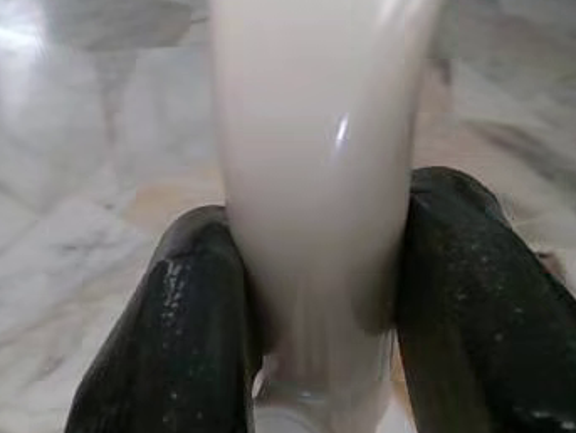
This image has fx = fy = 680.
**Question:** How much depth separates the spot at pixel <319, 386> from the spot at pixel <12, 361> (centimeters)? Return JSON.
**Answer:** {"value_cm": 78.3}

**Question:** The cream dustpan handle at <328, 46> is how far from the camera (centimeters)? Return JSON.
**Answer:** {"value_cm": 6.5}

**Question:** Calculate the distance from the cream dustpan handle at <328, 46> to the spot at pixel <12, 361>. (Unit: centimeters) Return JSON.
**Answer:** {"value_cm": 91.0}

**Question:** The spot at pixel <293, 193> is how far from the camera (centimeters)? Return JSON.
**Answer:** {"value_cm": 7.1}

